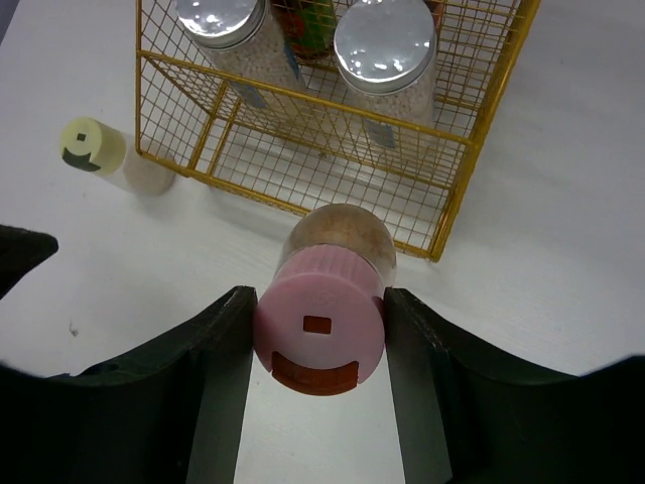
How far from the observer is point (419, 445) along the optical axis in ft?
0.313

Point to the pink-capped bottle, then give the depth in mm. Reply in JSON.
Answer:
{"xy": [323, 303], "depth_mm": 131}

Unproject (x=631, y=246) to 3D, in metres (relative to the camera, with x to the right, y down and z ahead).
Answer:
(0.277, 0.005, 0.347)

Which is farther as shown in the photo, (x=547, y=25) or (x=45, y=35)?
(x=45, y=35)

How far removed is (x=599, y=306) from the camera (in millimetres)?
348

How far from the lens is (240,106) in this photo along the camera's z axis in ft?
1.438

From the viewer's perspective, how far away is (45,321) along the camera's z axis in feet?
1.550

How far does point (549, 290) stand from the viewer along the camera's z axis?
35.8 centimetres

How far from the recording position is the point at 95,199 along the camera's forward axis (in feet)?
1.551

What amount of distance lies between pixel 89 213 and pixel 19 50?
0.254 meters

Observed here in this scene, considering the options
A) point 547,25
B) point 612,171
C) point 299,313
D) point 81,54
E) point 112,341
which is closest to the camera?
point 299,313

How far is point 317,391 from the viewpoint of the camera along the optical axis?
137 millimetres

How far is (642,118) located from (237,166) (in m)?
0.391

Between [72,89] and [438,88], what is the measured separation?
1.458ft

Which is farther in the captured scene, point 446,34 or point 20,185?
point 20,185

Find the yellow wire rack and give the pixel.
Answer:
[302,207]

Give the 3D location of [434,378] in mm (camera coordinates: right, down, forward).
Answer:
(24, 28, 81)

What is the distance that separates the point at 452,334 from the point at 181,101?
451 mm

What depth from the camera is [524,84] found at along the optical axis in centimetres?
37.9
